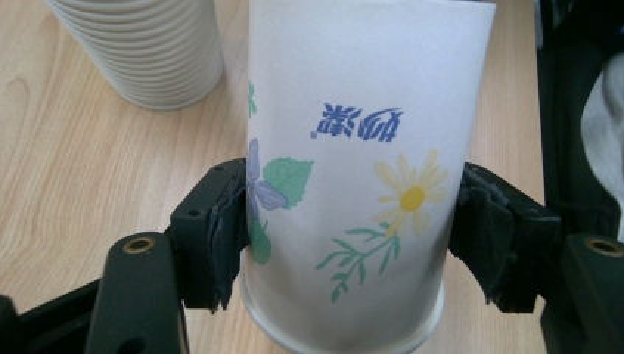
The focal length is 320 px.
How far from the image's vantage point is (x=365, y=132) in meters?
0.064

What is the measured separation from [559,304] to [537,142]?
0.688ft

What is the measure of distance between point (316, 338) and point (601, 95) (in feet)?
1.015

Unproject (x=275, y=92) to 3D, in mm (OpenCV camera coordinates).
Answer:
(-8, -18, 69)

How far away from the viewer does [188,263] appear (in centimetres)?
7.1

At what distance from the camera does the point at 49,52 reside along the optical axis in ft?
0.663

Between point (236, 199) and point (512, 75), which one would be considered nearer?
point (236, 199)

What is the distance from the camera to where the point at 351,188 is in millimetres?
68

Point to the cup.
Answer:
[354, 168]

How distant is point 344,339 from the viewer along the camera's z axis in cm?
8.2

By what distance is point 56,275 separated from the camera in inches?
6.55

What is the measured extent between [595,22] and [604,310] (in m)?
0.384

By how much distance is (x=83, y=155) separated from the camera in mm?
186

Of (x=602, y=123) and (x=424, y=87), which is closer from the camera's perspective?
(x=424, y=87)

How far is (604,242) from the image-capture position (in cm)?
6.6

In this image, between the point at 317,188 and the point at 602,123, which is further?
the point at 602,123

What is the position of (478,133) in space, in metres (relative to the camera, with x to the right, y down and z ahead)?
(0.119, -0.031, 0.228)

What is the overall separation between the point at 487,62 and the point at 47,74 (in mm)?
306
